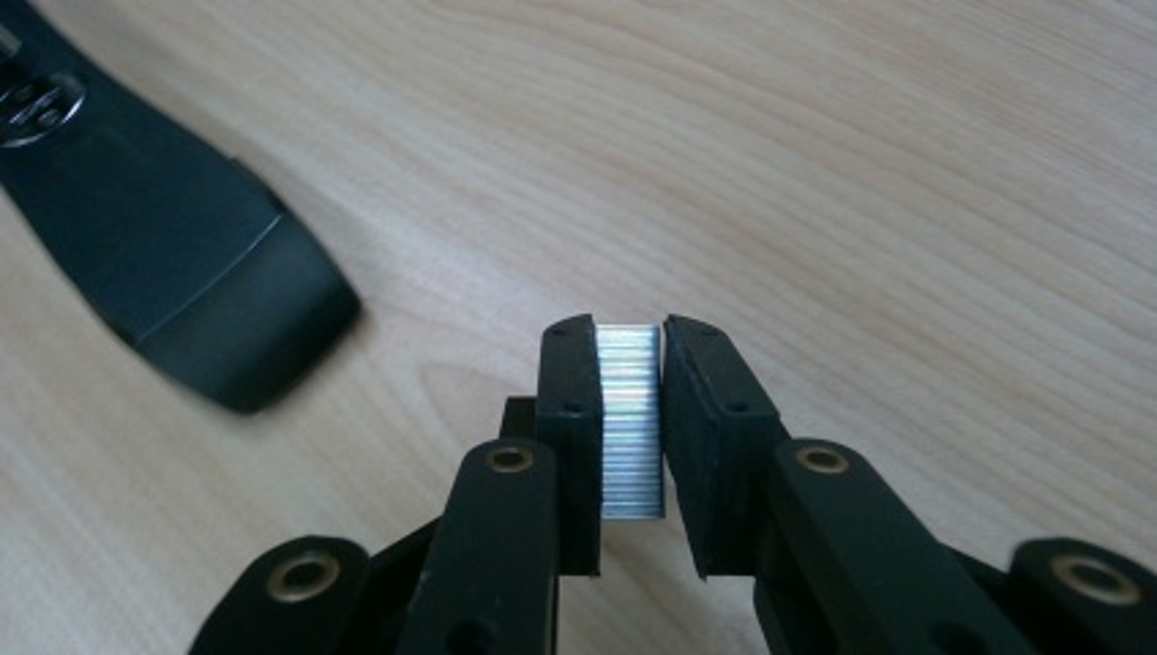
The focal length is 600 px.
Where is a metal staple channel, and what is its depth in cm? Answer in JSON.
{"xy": [628, 342], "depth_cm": 10.6}
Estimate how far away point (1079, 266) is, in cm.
14.5
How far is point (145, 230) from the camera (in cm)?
14.4
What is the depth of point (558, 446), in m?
0.075
